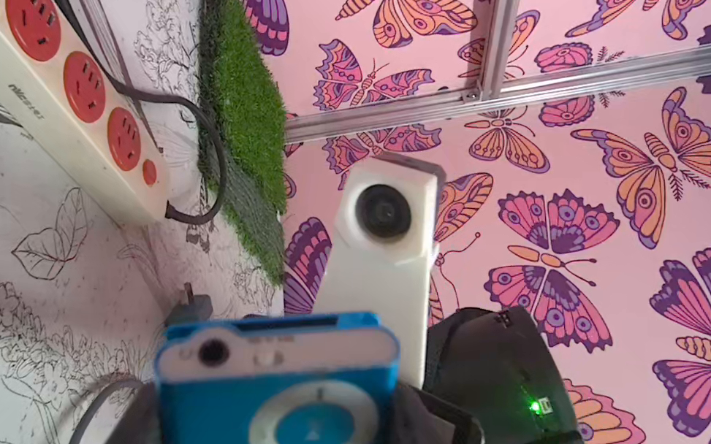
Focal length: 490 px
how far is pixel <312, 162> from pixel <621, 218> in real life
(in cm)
~51.1 centimeters.
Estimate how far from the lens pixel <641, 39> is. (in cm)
~86.8 centimeters.
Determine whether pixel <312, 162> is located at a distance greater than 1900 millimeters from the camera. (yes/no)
No.
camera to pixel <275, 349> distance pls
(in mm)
~85 millimeters.
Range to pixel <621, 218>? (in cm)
~85.0 centimeters.
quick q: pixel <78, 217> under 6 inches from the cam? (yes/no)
No.
